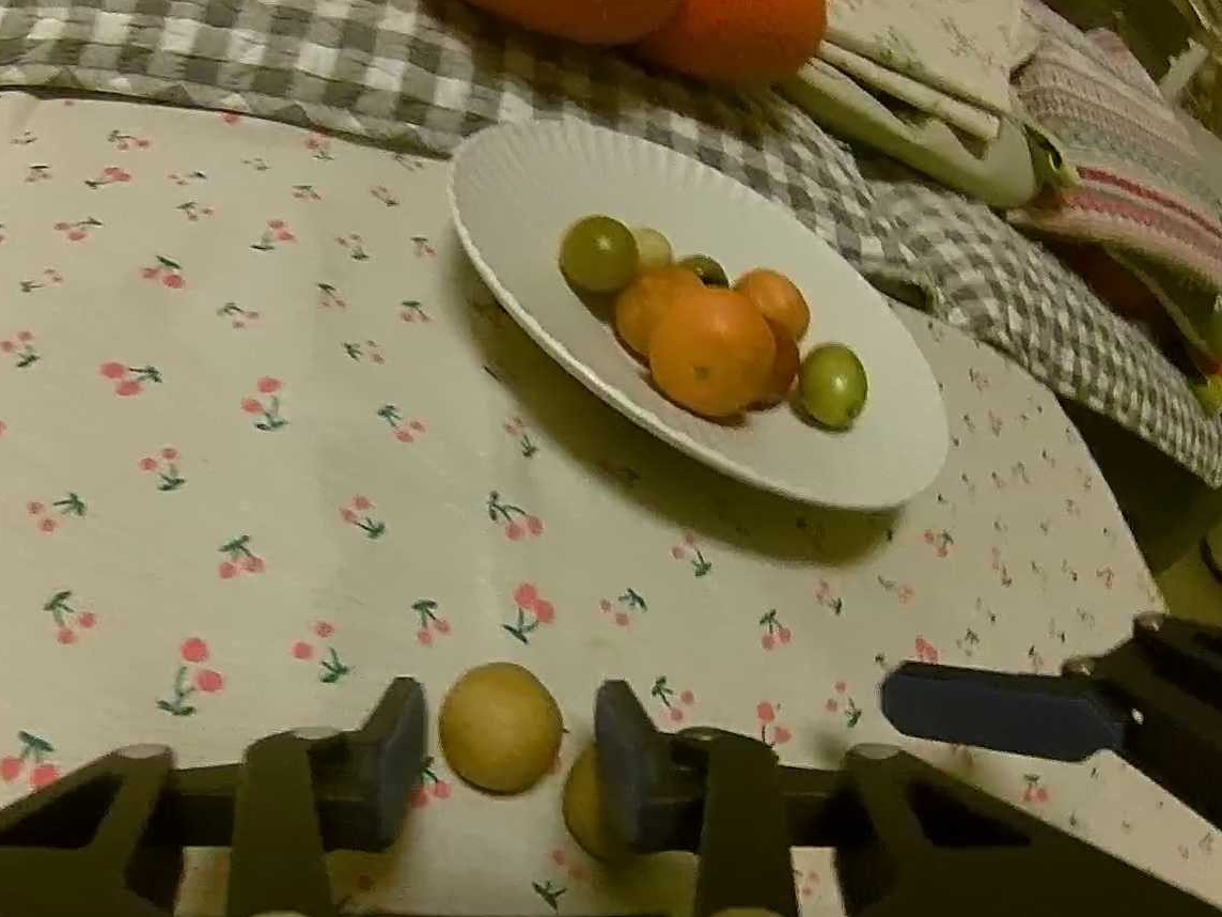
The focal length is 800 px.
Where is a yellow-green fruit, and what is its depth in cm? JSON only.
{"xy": [501, 726], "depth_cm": 16.1}
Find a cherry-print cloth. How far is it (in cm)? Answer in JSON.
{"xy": [74, 426], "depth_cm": 18.6}
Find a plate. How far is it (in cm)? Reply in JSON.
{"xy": [525, 181], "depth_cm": 29.1}
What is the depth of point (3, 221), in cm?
21.9
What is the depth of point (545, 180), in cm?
30.1
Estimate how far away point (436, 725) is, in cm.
17.6
